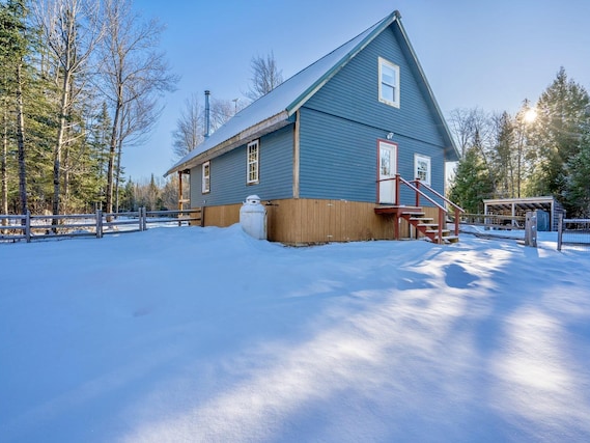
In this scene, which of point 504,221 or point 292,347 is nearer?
point 292,347

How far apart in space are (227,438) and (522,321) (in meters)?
3.28

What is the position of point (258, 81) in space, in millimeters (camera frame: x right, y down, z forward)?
(-2885, -11195, 24242)

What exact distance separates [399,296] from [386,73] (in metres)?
9.17

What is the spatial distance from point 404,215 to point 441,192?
3.98 metres

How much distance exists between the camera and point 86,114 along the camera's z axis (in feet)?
61.1

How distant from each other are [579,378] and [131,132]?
83.2 ft

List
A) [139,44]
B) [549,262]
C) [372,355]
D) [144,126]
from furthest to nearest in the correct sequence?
[144,126] → [139,44] → [549,262] → [372,355]

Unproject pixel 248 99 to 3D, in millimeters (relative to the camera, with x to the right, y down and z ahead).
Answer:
(-3883, -10236, 25371)

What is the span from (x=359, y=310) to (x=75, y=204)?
29170 millimetres

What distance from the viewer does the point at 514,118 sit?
29700mm

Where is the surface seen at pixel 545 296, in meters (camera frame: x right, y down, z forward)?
(3.48, 1.03, 4.14)

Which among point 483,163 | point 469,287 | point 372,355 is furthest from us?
point 483,163

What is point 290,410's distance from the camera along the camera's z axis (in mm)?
1839

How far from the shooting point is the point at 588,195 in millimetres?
21068

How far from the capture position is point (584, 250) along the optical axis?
28.1ft

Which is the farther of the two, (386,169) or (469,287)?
(386,169)

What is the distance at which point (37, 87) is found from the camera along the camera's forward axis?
45.5 ft

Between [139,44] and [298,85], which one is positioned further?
[139,44]

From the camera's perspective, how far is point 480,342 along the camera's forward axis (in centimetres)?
276

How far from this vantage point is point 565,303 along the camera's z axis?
151 inches

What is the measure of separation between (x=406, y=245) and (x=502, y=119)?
1148 inches

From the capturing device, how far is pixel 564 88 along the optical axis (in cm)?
2701
